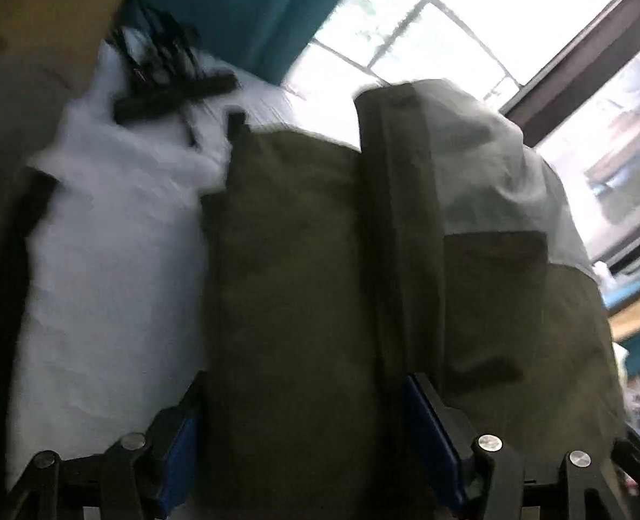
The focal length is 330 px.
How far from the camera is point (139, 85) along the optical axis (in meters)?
0.169

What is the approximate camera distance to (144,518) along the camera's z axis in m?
0.042

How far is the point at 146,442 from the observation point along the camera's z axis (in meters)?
0.064

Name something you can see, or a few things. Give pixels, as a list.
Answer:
- pale grey top panel (485, 164)

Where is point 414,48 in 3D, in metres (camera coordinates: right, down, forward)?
(0.515, -1.167, 1.508)

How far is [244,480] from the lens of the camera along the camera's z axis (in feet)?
0.248

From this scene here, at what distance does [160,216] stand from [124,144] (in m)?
0.054

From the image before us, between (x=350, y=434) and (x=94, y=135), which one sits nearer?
(x=350, y=434)

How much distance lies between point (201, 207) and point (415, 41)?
6.079ft

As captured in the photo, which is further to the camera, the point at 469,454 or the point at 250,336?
the point at 250,336

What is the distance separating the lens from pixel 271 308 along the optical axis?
99 millimetres

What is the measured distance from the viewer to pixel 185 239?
0.461ft

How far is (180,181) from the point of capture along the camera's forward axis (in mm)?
158

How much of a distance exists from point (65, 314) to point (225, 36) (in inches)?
10.70

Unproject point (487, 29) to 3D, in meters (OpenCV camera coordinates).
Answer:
(0.936, -1.318, 1.365)

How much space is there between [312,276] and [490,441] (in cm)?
7.2

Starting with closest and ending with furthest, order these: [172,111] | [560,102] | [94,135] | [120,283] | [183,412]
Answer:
1. [183,412]
2. [120,283]
3. [94,135]
4. [172,111]
5. [560,102]

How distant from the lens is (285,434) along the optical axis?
83 millimetres
